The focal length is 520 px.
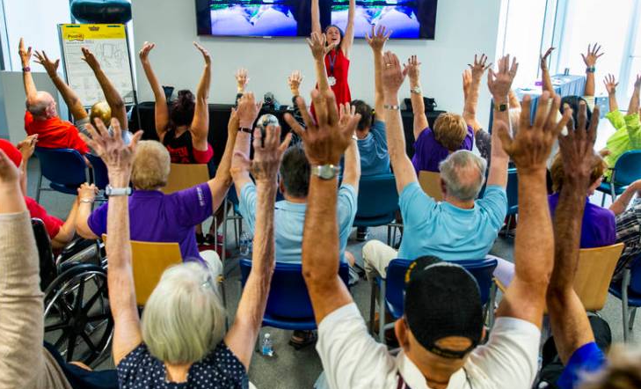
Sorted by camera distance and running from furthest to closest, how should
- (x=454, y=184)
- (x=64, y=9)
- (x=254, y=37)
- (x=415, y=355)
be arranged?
(x=64, y=9), (x=254, y=37), (x=454, y=184), (x=415, y=355)

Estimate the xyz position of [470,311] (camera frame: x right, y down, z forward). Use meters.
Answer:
(0.33, 0.25, 1.14)

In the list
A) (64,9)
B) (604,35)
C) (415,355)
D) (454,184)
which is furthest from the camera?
(604,35)

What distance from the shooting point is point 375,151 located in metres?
4.19

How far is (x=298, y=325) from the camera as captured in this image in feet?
8.52

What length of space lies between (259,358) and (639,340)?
2413mm

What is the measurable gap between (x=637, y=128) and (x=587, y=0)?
6.34 meters

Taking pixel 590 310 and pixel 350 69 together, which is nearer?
pixel 590 310

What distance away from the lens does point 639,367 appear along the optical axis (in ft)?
2.42

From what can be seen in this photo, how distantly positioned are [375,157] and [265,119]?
3.99ft

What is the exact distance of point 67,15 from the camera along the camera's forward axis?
839 cm

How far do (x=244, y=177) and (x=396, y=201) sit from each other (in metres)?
1.54

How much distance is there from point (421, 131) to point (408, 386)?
320 cm

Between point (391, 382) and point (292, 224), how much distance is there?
4.82ft

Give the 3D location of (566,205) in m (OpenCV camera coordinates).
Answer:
(0.71, 0.03, 1.53)

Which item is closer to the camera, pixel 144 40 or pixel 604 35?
pixel 144 40

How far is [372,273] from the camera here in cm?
318

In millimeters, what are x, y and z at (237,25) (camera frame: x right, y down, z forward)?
(-1099, -2235, 6998)

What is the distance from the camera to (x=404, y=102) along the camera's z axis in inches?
287

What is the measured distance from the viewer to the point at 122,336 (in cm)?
148

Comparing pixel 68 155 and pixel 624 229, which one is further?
pixel 68 155

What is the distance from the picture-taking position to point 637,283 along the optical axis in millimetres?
2928

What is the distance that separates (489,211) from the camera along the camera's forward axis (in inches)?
103
